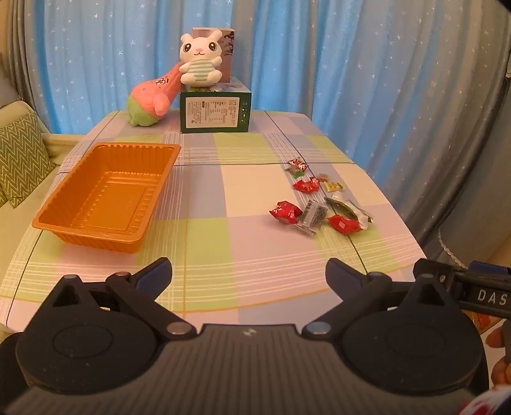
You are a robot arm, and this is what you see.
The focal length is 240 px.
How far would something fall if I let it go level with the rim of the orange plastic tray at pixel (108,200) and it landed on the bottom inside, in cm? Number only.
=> 7
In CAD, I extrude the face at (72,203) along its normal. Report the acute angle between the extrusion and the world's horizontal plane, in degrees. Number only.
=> 14
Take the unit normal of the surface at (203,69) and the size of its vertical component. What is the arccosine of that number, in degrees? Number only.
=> 63
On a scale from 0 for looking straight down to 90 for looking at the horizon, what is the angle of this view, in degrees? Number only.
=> 48
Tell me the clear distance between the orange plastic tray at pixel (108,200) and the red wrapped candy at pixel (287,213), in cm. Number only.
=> 19
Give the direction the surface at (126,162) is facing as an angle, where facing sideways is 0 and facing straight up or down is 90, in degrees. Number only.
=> 14
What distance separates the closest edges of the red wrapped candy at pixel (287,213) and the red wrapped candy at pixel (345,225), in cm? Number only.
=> 5
